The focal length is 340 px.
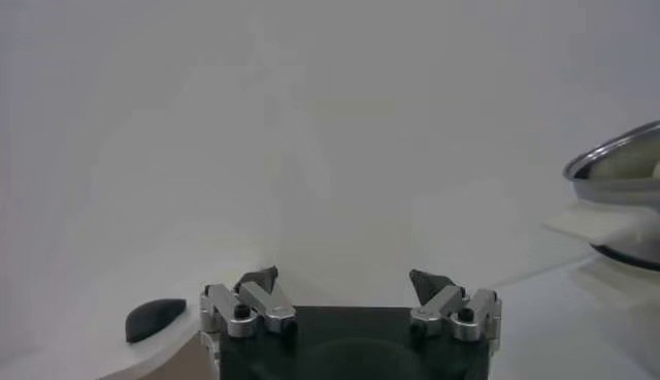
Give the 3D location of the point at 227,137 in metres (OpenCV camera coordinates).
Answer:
(-0.204, -0.104, 0.662)

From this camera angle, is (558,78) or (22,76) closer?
(558,78)

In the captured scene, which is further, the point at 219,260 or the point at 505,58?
the point at 219,260

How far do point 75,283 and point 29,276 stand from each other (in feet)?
0.392

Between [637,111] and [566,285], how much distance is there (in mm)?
314

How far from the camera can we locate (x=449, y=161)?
2.013ft

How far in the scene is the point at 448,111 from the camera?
0.601 metres

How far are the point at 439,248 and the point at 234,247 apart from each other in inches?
16.04

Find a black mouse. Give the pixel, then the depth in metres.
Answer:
(155, 318), 0.496 metres

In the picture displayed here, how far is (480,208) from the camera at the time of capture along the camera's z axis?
0.617 m

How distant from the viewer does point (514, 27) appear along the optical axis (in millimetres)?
569

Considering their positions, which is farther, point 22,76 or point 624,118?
point 22,76

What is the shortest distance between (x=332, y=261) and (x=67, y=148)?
60.7cm

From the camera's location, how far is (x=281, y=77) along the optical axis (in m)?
0.630

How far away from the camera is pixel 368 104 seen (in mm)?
617

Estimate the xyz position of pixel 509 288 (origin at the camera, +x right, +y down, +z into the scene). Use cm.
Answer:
(32.1, 17.5, 60.7)

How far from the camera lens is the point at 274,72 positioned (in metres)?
0.630

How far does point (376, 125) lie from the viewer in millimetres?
621
